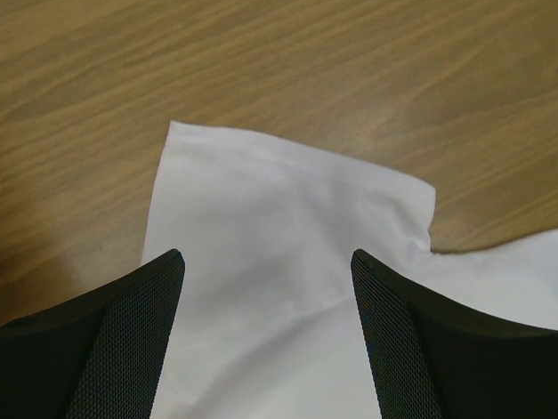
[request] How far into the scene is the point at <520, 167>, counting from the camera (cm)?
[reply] 22.3 centimeters.
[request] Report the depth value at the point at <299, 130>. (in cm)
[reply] 21.0 centimeters.
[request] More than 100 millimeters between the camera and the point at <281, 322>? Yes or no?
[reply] Yes.
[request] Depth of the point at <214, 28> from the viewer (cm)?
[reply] 20.2 centimeters.
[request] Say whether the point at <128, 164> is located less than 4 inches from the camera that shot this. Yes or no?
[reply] No.
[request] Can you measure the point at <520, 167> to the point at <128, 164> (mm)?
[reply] 244 millimeters.
